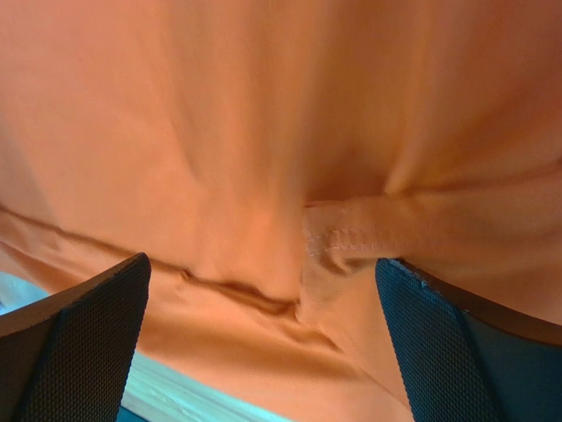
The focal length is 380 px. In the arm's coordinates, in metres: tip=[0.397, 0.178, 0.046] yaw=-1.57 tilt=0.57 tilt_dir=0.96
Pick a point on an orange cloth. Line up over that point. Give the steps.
Orange cloth: at (226, 135)
Spot straight below the gripper: (295, 217)
Gap right in the picture ≈ -0.034 m
Gap up in the picture ≈ 0.034 m
Picture right, in the arm's axes = (cos(yaw), sin(yaw)) = (cos(-1.57), sin(-1.57)) = (0.001, -1.000)
Picture up, in the arm's axes = (-sin(yaw), cos(yaw)) = (1.000, 0.001)
Move = gap right * picture right + gap up * picture up = -0.034 * (0.001, -1.000) + 0.034 * (1.000, 0.001) = (0.034, 0.034) m
Goal = tip + move = (0.397, 0.178) + (0.034, 0.034) = (0.431, 0.212) m
Length of the move = sqrt(0.034^2 + 0.034^2) = 0.048 m
Already lined up (within 0.02 m)? 0.048 >= 0.02, so no
